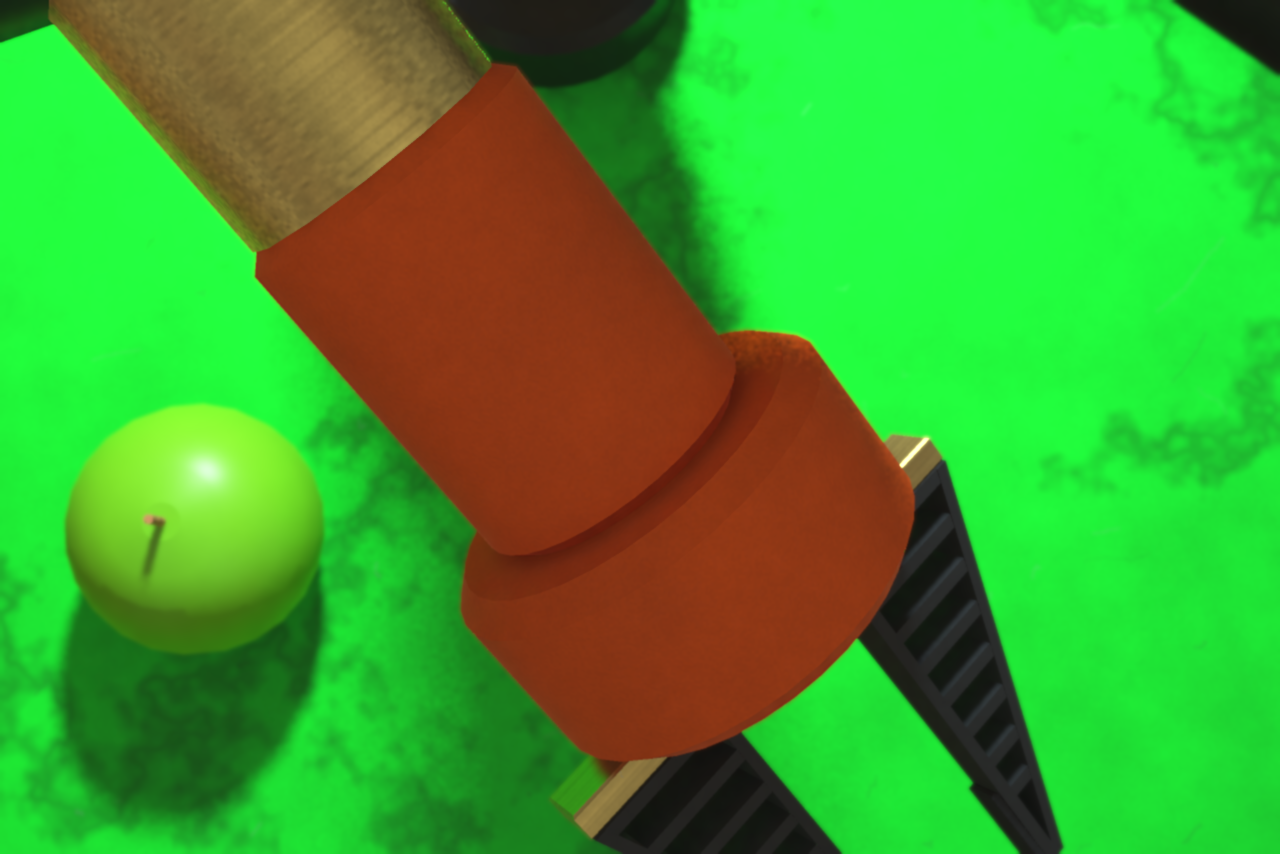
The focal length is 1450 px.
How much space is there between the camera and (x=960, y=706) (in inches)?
11.59

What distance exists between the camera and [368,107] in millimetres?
209

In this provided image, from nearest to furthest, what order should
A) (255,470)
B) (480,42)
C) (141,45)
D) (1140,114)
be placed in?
1. (141,45)
2. (255,470)
3. (480,42)
4. (1140,114)

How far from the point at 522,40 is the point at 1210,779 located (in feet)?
0.981

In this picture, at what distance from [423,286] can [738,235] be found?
0.817 feet

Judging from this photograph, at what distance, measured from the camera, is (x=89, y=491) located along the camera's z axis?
38.4 cm

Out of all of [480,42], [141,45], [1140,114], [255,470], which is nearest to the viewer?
[141,45]

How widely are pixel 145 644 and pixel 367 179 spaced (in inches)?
8.98

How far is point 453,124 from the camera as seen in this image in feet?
0.702

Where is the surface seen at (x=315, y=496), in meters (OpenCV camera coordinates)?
(-0.091, 0.019, 0.406)

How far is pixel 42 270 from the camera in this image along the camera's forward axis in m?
0.450

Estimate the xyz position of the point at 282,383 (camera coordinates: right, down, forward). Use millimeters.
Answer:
(-110, -13, 446)

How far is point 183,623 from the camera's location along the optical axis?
0.384 m

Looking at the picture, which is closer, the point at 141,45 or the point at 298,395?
the point at 141,45

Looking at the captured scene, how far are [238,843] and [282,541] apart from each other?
103 millimetres

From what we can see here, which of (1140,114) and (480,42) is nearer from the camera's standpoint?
(480,42)

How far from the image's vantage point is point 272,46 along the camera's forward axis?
204 millimetres

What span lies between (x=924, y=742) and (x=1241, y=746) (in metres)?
0.095

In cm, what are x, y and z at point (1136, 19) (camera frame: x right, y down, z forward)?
(15.8, -13.0, 46.3)

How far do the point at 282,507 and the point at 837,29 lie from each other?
229 mm

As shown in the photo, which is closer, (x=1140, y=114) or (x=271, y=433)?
(x=271, y=433)

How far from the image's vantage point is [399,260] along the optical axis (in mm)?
214

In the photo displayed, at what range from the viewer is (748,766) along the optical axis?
10.55 inches
